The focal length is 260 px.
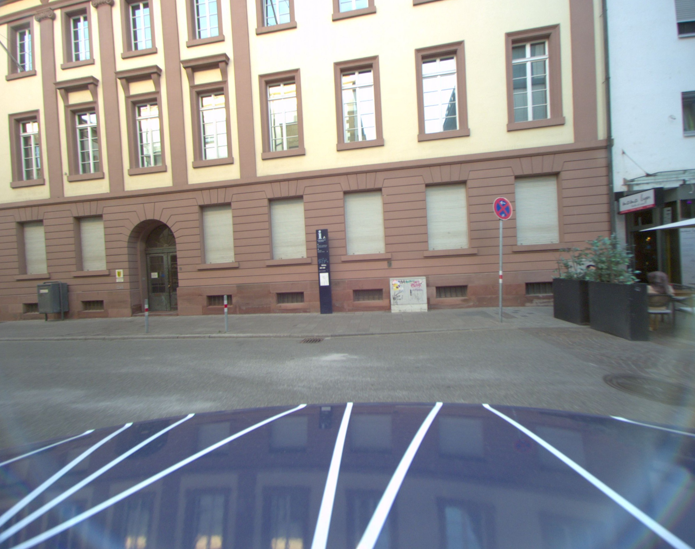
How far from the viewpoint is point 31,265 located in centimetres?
1114

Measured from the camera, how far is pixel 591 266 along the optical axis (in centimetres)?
521

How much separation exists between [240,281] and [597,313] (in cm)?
983

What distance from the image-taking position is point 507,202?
8.05 meters

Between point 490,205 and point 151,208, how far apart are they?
11.9 metres

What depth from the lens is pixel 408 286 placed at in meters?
8.28

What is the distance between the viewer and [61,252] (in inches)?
417

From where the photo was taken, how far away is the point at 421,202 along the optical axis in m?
8.43

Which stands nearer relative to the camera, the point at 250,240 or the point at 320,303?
the point at 320,303

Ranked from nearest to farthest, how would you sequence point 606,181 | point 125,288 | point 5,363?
point 5,363 → point 606,181 → point 125,288

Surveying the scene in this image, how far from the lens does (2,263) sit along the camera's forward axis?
1106 centimetres

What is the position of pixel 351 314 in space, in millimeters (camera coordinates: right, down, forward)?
(150, 1350, 8877)

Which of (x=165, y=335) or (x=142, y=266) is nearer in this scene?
(x=165, y=335)

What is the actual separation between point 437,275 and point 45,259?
15.5 meters

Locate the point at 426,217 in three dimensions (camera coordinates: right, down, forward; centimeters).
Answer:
(253, -182, 843)

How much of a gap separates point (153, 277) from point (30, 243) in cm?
541

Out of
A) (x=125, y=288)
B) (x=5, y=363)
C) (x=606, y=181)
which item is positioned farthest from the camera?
(x=125, y=288)

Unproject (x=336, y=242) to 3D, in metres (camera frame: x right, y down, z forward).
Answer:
(-0.37, -1.07, 8.92)

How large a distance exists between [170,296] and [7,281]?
689 cm

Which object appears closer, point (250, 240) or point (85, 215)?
point (250, 240)

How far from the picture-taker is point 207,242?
9894 millimetres

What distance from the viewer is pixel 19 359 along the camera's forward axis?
6309mm

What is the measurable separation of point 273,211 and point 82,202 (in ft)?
25.3
